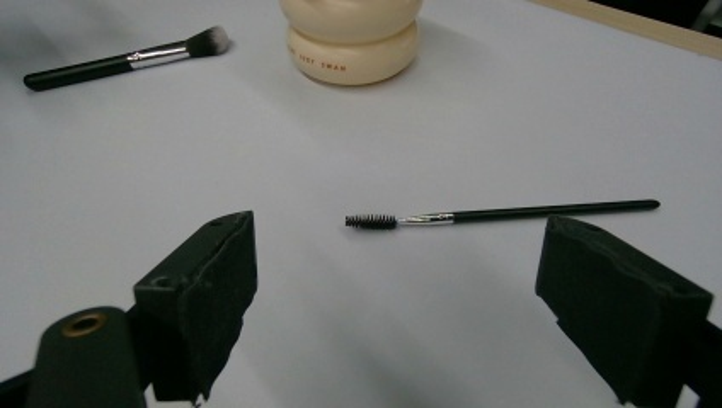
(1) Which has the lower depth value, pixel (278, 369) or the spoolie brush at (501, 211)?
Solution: That would be pixel (278, 369).
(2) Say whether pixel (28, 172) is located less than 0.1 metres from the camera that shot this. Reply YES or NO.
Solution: NO
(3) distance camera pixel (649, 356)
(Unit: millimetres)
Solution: 65 millimetres or so.
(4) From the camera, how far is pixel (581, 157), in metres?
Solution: It's 0.224 metres away.
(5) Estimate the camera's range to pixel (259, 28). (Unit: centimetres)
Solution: Roughly 34.3 centimetres.
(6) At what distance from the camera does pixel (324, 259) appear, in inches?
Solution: Somewhere near 7.4 inches.
